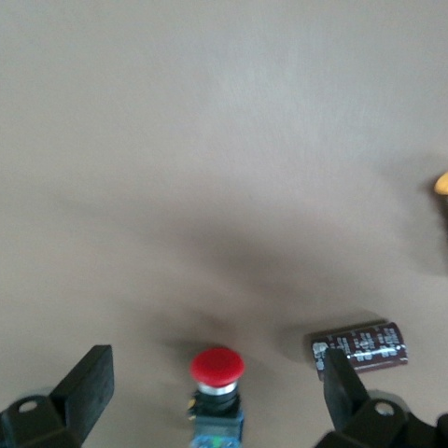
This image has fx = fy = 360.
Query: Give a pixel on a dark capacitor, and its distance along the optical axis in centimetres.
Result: [360, 345], 24.6 centimetres
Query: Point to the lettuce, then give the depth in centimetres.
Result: I'd need a view that shows the lettuce, and this one doesn't.
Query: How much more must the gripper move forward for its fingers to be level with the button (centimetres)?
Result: The forward distance from the fingertips along the tool axis to the button is 8.2 centimetres.
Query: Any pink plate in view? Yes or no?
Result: no
